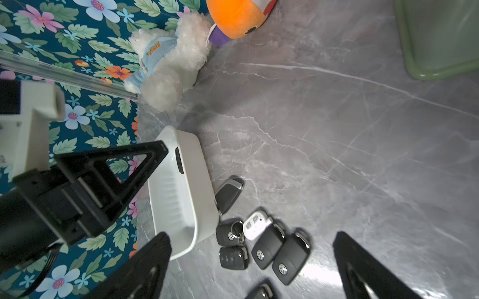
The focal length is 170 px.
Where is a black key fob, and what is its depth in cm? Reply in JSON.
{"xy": [290, 260], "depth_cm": 22.7}
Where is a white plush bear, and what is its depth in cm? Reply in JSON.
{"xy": [172, 53], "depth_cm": 36.1}
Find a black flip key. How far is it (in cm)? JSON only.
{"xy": [233, 256], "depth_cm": 29.0}
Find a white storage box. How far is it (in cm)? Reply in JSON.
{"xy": [182, 195], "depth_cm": 42.5}
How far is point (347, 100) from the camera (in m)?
0.212
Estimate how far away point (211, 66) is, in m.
0.388
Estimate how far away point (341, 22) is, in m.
0.222
